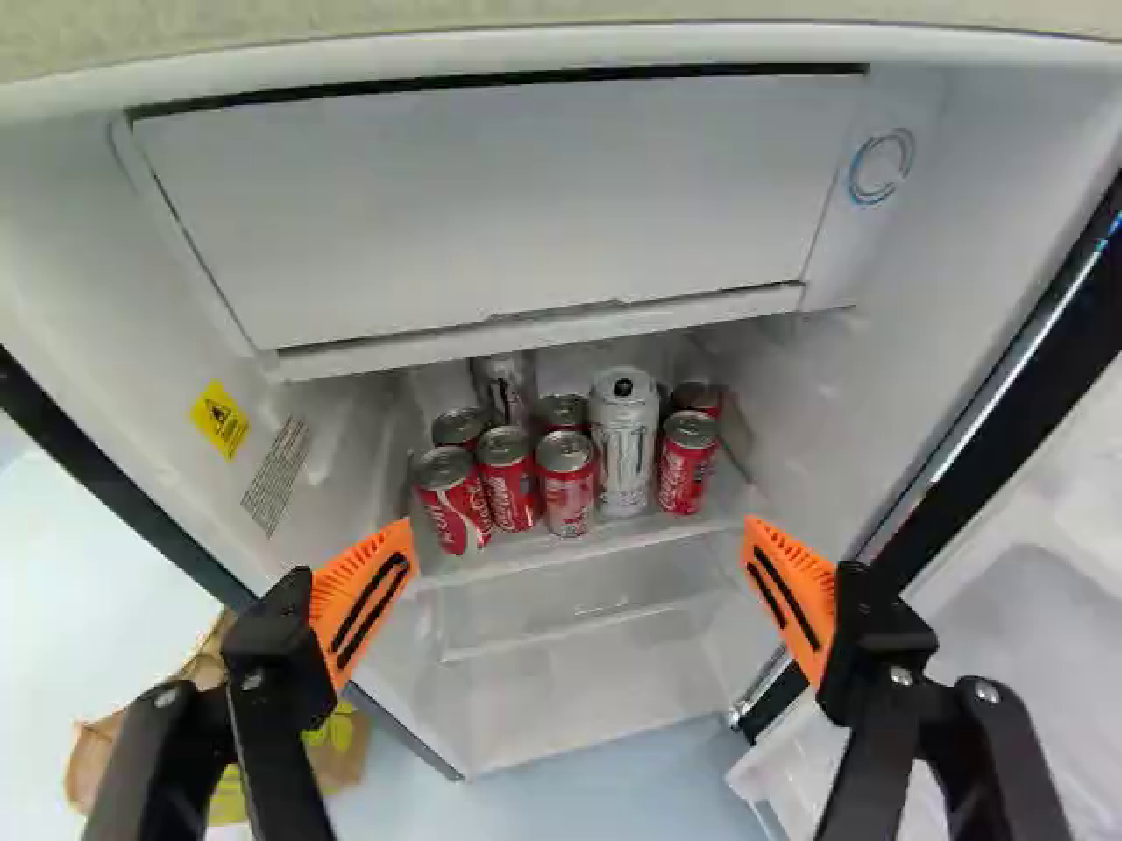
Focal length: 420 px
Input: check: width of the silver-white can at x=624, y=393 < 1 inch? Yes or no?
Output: No
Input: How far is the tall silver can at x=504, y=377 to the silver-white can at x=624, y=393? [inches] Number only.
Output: 5.3
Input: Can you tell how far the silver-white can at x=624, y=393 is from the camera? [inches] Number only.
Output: 14.6
